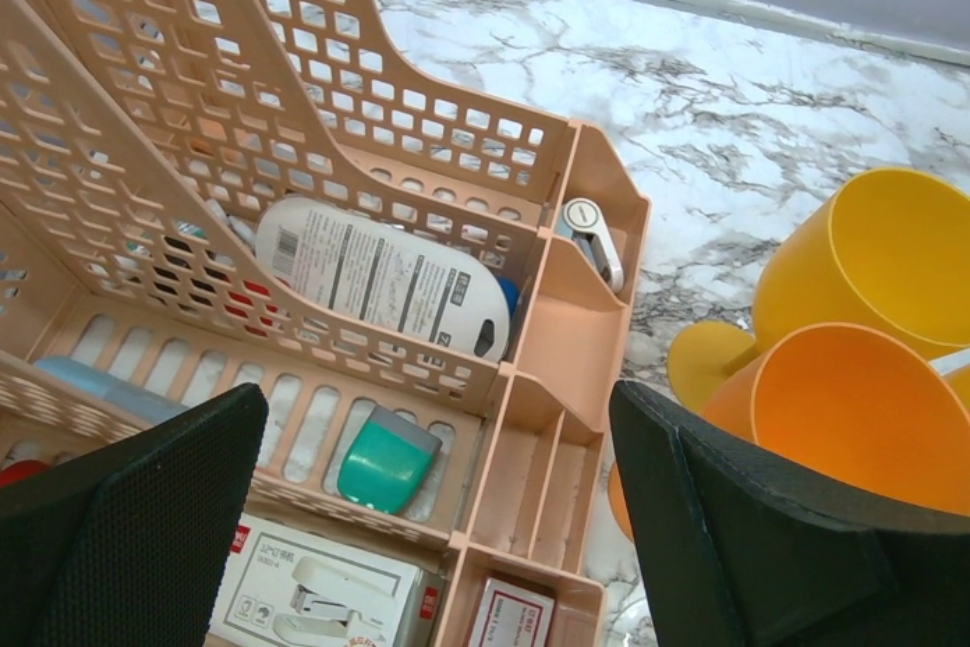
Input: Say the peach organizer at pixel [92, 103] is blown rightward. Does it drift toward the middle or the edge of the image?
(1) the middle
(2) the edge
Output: (1)
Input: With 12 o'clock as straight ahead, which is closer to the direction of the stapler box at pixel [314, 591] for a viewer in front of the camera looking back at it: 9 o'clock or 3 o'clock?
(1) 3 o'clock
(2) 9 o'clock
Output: (1)
